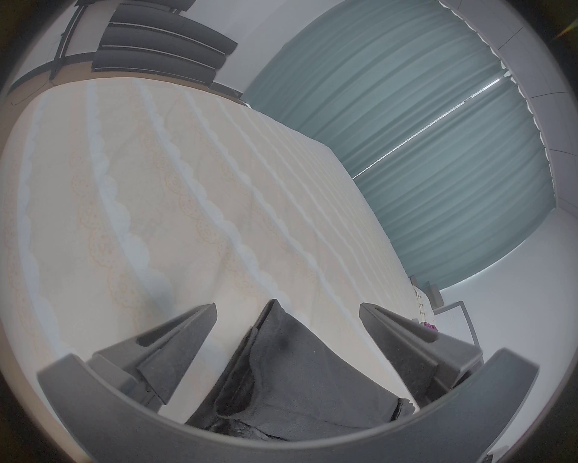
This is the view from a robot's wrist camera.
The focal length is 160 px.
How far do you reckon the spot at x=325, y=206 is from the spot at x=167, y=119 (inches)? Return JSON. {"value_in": 13.4}
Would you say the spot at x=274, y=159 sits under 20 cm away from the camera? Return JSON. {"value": false}
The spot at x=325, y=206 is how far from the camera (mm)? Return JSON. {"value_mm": 368}
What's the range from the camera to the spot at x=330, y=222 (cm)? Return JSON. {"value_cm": 33.5}
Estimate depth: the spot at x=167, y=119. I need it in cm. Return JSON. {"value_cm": 13.7}
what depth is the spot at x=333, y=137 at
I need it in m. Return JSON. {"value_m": 1.342}
